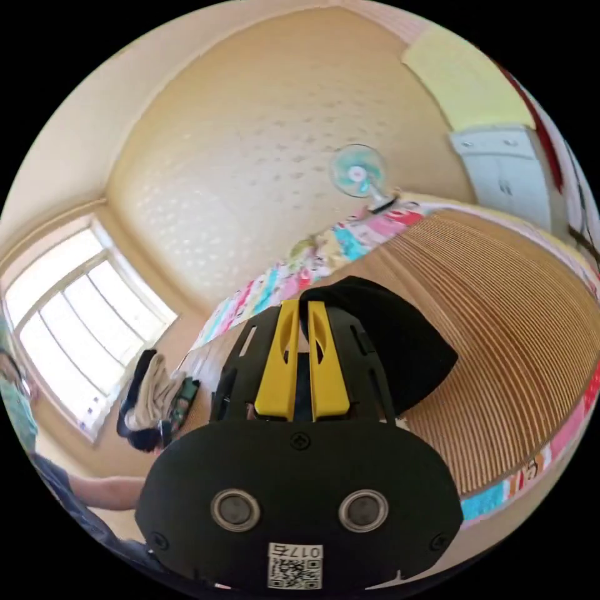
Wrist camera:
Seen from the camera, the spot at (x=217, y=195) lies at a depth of 1.4 m.
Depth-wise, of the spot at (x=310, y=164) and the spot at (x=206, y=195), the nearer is the spot at (x=310, y=164).
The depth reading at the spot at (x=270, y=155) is 1.1 m.
